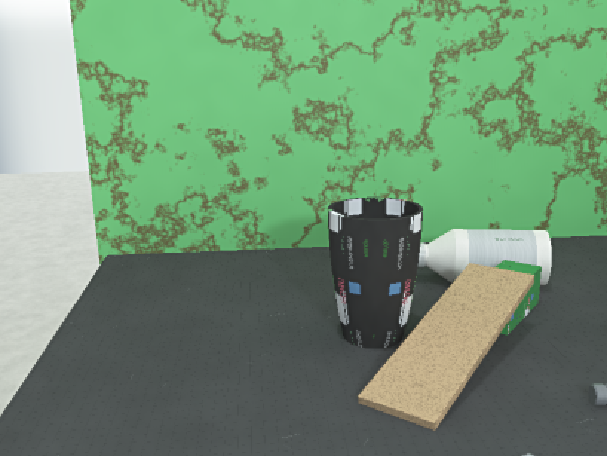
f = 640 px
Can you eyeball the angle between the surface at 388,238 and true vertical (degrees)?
2 deg
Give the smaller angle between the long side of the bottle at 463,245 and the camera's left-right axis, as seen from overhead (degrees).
7 deg
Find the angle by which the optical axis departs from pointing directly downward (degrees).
74 deg
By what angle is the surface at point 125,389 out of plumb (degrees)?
90 deg
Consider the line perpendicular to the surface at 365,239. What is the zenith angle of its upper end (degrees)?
88 deg
